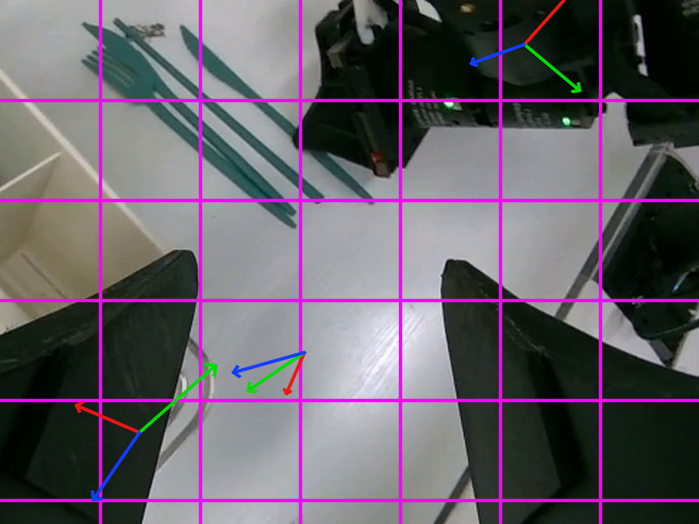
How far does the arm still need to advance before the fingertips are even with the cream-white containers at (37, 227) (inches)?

2.1 in

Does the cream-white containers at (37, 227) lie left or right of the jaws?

Left

